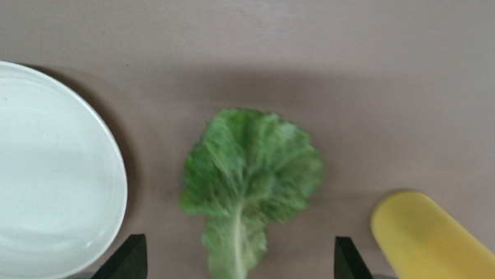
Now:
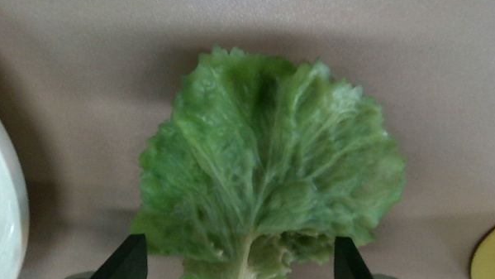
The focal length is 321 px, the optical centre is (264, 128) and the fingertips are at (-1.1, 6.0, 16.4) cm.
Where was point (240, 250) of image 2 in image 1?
[237, 211]
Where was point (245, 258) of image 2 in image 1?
[239, 216]
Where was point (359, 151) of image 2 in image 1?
[298, 157]
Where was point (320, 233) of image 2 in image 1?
[280, 202]
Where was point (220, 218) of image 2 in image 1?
[225, 193]
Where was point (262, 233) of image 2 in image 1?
[248, 201]
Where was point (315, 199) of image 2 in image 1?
[274, 182]
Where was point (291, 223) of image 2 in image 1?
[263, 195]
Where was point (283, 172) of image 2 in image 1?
[258, 168]
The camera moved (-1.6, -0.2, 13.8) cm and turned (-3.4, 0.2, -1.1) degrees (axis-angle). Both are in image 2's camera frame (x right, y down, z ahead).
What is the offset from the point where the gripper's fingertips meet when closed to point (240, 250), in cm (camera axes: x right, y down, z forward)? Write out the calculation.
In image 1: (237, 211)
Lens distortion: small
Corrected for the turn = (237, 211) rotated by (3.4, -0.2, 1.1) degrees = (235, 190)
Shift in y = 190 - 250 = -60 px
Pixels from centre = 190 - 128 = 62 px
Depth = (focal length · move down - pixels from centre · move ahead) / shift = (321 · (-0.2) - 62 · 13.8) / (-60) = (-64.2 - 855.6) / (-60) = -919.8 / (-60) = 15.3 cm
Right of the camera = (x - centre x) · depth / focal length = (240 - 264) · 15.3 / 321 = -1.1 cm
Down from the camera = (y - centre y) · depth / focal length = (250 - 128) · 15.3 / 321 = 5.8 cm
Offset = (right, down, depth) - fingertips = (-1.1, 5.8, 15.3) - (-1.1, 6.0, 16.4) = (0.0, -0.2, -1.1) cm
Is that point where the fingertips would close? yes
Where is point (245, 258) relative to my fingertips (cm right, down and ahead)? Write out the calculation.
In image 1: (239, 216)
Lens distortion: small
Corrected for the turn = (239, 216) rotated by (3.4, -0.2, 1.1) degrees = (237, 195)
Shift in y = 195 - 258 = -63 px
Pixels from centre = 195 - 128 = 67 px
Depth = (focal length · move down - pixels from centre · move ahead) / shift = (321 · (-0.2) - 67 · 13.8) / (-63) = (-64.2 - 924.6) / (-63) = -988.8 / (-63) = 15.7 cm
Right of the camera = (x - centre x) · depth / focal length = (245 - 264) · 15.7 / 321 = -0.9 cm
Down from the camera = (y - centre y) · depth / focal length = (258 - 128) · 15.7 / 321 = 6.4 cm
Offset = (right, down, depth) - fingertips = (-0.9, 6.4, 15.7) - (-1.1, 6.0, 16.4) = (0.2, 0.4, -0.7) cm
Is that point where the fingertips would close? yes
